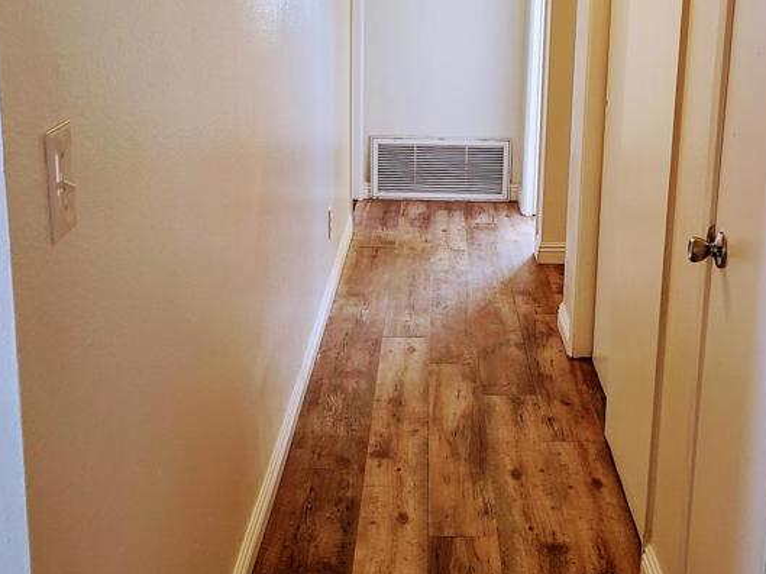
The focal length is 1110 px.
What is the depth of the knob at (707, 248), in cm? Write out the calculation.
Opposite edges: (715, 226), (715, 268)
Real size ≈ 7.5 cm
Size in pixels = 268 - 226 = 42 px
Distance = focal length × real size / size in pixels = 1110 × 7.5 / 42 = 198.2 cm
